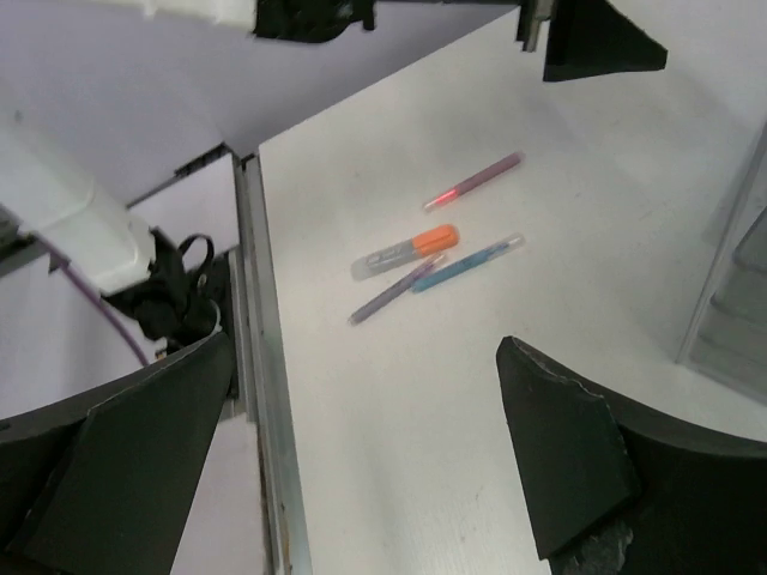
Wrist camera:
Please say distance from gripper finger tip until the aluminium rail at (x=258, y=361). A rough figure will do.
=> 16 inches
